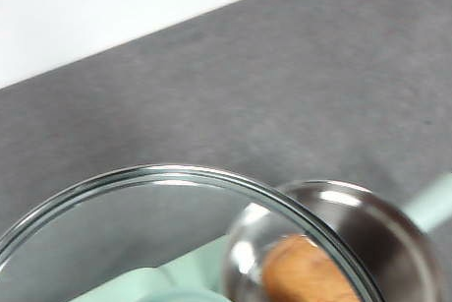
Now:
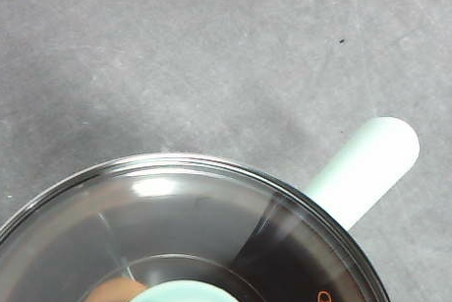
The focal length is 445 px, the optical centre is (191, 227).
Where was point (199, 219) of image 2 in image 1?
[344, 212]
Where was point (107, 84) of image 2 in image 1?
[262, 134]
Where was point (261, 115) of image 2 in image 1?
[365, 166]
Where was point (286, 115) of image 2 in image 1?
[382, 168]
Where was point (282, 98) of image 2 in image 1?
[381, 157]
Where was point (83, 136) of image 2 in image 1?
[244, 165]
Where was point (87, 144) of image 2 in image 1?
[247, 170]
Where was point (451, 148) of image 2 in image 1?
out of view
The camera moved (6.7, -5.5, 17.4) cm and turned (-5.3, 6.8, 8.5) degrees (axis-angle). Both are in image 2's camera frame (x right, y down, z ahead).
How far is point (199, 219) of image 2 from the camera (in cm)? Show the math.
In image 1: (344, 212)
Lens distortion: small
Without the rotation = (344, 212) rotated by (5.3, -6.8, -8.5) degrees = (282, 154)
Shift in x = 282 − 199 = 83 px
Pixels from centre = 282 − 191 = 91 px
Depth = (focal length × move right − pixels from centre × move ahead) / shift = (445 × 6.7 − 91 × 17.4) / 83 = (2981.5 − 1583.4) / 83 = 1398.1 / 83 = 16.8 cm
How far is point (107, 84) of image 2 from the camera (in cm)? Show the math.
In image 1: (262, 134)
Lens distortion: small
Without the rotation = (262, 134) rotated by (5.3, -6.8, -8.5) degrees = (192, 86)
Shift in x = 192 − 107 = 85 px
Pixels from centre = 192 − 191 = 1 px
Depth = (focal length × move right − pixels from centre × move ahead) / shift = (445 × 6.7 − 1 × 17.4) / 85 = (2981.5 − 17.4) / 85 = 2964.1 / 85 = 34.9 cm
